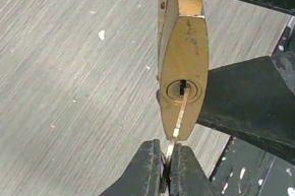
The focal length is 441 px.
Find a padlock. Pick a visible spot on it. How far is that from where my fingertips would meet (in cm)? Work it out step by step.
Where the fingertips would meet: pixel (161, 150), depth ≈ 14.9 cm
Padlock: pixel (184, 50), depth ≈ 15.4 cm
Ahead = object depth − fingertip depth = 15.4 − 14.9 = 0.5 cm
Right of the fingertips ≈ 0.8 cm
Down from the fingertips ≈ -3.5 cm
Distance = √(ahead² + right² + down²) = √(0.5² + 0.8² + (-3.5)²) = 3.6 cm
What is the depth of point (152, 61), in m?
0.506
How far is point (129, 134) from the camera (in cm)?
47.1
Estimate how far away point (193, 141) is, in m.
0.504
